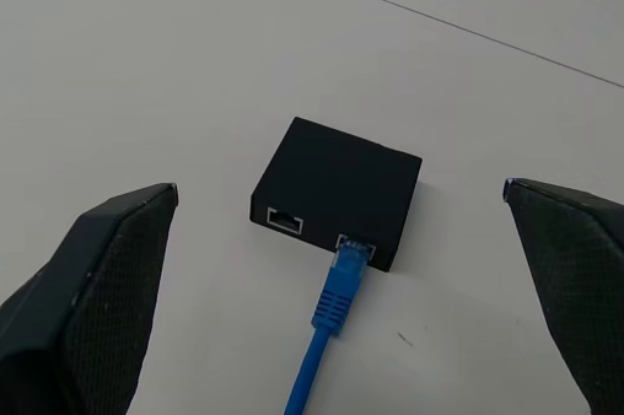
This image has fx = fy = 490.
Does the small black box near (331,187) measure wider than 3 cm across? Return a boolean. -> True
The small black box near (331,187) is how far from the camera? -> 16.4 cm
